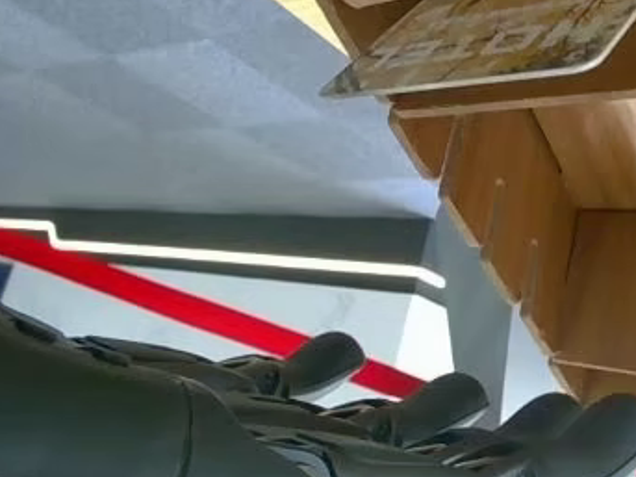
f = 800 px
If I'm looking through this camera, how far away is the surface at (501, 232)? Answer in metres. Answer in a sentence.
Its depth is about 0.231 m.
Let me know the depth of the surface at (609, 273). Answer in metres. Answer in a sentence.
Its depth is about 0.247 m.
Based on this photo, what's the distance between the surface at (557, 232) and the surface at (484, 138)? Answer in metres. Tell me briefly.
Best guess: 0.051 m.
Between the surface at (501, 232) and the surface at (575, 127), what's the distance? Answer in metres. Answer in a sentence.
The distance is about 0.042 m.
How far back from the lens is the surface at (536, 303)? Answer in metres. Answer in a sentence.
It's about 0.243 m away.
